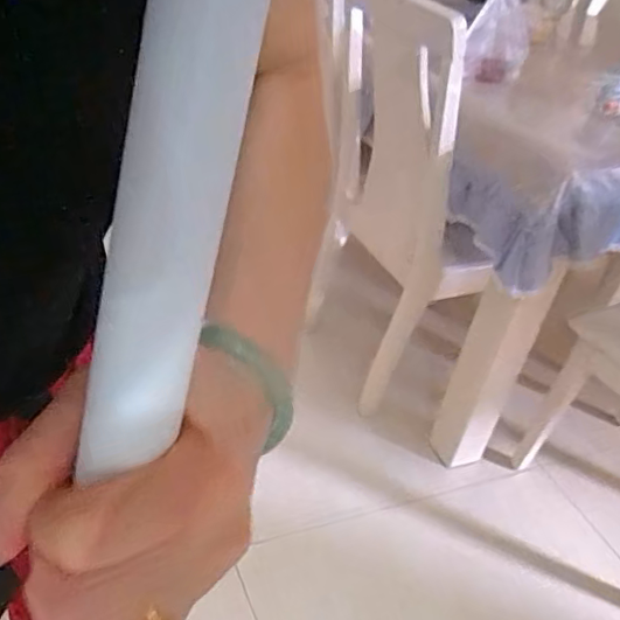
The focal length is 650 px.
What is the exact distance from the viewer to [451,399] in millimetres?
1538

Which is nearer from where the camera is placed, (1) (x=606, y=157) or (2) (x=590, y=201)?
(2) (x=590, y=201)

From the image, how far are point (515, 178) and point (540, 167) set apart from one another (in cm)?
4.2

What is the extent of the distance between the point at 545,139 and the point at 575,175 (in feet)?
0.397

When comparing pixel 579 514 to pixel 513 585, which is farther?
pixel 579 514

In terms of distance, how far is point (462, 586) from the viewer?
1.308 metres

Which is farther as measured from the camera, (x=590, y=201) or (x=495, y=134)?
(x=495, y=134)

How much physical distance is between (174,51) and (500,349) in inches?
51.35

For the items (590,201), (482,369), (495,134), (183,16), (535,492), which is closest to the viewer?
(183,16)

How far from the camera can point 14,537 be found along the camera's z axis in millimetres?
175

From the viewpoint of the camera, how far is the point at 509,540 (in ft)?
4.810

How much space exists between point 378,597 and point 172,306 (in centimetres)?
126.1

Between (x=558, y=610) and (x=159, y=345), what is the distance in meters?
1.367

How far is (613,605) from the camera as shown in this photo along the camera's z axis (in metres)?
1.329

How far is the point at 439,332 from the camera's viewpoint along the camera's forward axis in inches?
70.84

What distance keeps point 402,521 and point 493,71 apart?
94.9 cm

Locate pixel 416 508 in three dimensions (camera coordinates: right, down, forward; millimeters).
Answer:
(231, 442, 1439)

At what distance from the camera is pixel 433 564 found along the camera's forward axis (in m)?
1.341

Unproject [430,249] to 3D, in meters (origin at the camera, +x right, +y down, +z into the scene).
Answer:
(0.244, -0.121, 1.402)

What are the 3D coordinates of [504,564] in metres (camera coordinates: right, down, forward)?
(0.396, 0.525, 1.344)

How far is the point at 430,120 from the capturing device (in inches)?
51.39

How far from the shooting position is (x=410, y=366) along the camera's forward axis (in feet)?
6.018

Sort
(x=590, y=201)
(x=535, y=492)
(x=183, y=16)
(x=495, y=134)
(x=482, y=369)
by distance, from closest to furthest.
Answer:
(x=183, y=16), (x=590, y=201), (x=495, y=134), (x=482, y=369), (x=535, y=492)
